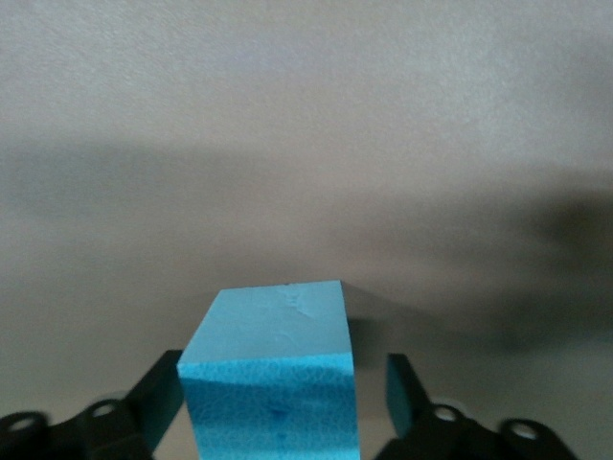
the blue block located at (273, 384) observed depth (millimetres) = 116
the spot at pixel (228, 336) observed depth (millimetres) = 129
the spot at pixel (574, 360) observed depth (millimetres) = 185
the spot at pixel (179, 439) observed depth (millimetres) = 205
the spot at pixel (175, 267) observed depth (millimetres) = 176
